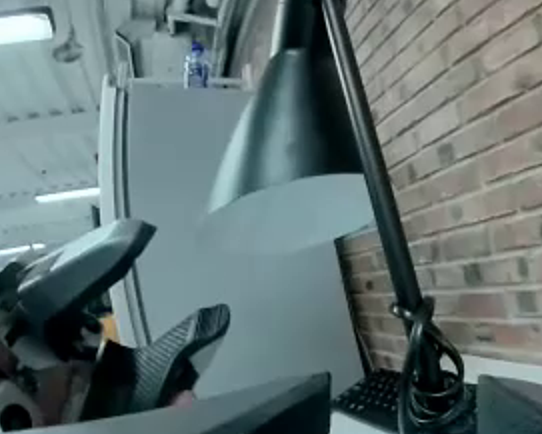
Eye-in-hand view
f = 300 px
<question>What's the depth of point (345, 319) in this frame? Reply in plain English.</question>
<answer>The camera is separated from point (345, 319) by 30.0 in.</answer>
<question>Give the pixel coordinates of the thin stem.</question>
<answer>(383, 203)</answer>
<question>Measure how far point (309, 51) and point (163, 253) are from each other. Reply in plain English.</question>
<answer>Between point (309, 51) and point (163, 253), the distance is 23.5 in.</answer>
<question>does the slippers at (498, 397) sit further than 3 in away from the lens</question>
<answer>The camera can't see the slippers from here.</answer>
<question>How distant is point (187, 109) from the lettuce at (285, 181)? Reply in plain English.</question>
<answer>I can't see the lettuce here.</answer>
